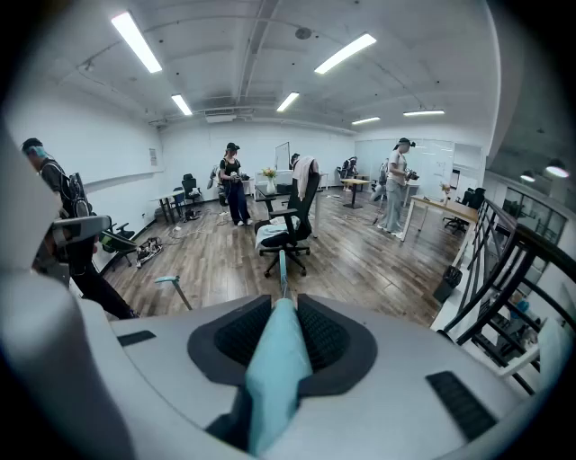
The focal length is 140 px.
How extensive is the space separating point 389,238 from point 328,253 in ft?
3.988

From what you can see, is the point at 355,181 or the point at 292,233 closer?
the point at 292,233

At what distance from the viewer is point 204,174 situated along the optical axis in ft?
13.750

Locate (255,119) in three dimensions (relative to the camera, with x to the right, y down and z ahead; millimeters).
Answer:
(-1071, -3674, 3846)

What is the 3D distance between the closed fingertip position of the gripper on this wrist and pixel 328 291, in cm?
128.2

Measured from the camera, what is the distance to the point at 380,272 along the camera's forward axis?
1327 millimetres

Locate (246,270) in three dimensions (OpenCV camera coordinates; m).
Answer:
(-0.465, 0.500, 1.483)

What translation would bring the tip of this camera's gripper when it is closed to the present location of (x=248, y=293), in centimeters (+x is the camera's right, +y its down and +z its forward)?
(-35.6, 58.1, 109.6)

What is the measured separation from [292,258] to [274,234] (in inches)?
16.21

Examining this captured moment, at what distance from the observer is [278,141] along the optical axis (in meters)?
4.575

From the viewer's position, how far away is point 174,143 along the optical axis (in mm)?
3408

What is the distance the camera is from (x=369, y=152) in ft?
16.060

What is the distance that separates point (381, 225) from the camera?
226.9 centimetres

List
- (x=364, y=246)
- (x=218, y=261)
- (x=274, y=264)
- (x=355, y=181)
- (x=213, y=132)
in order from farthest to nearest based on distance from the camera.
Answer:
(x=213, y=132) → (x=355, y=181) → (x=364, y=246) → (x=218, y=261) → (x=274, y=264)

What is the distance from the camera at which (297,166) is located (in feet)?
4.403

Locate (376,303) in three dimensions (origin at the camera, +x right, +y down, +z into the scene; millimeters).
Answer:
(811, 685, 997)

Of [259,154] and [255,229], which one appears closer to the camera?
[255,229]

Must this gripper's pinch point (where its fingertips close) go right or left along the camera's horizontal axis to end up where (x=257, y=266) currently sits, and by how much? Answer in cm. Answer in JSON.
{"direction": "left", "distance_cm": 33.5}

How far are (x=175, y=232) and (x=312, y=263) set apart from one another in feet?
9.368

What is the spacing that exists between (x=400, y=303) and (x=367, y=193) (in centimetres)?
533.3

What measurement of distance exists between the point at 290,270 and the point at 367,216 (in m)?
2.404

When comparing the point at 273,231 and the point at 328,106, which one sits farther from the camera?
the point at 328,106

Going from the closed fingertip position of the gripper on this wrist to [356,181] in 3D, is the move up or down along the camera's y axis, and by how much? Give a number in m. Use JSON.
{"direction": "up", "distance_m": 1.218}

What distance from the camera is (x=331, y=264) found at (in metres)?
1.529

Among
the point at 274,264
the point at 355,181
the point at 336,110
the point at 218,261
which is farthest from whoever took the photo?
the point at 336,110

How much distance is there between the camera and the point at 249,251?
6.033 feet

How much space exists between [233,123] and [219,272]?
4948 mm
